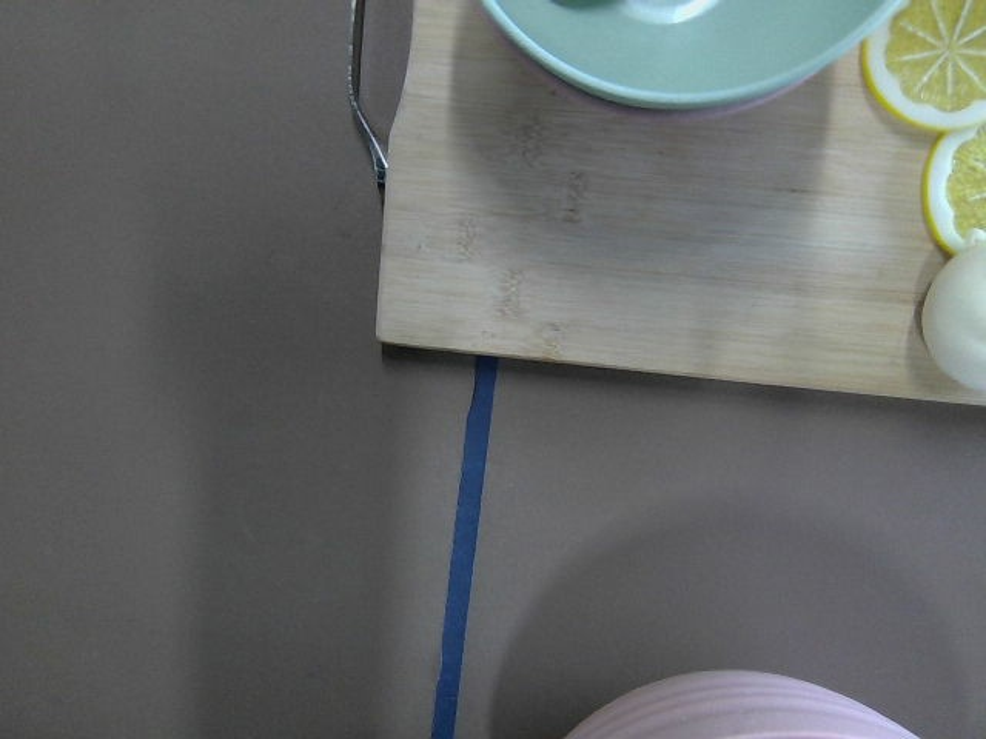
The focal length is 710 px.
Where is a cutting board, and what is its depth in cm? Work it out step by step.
Position in the image: (751, 245)
Edges: (391, 168), (921, 224)
Size in pixels = √((921 - 391)² + (224 - 168)²) = 533 px
True size ≈ 20.0 cm
Depth = focal length · true size / size in pixels = 710 · 20.0 / 533 = 26.6 cm
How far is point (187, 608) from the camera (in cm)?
31.1
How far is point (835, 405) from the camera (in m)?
0.288
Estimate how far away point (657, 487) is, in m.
0.295
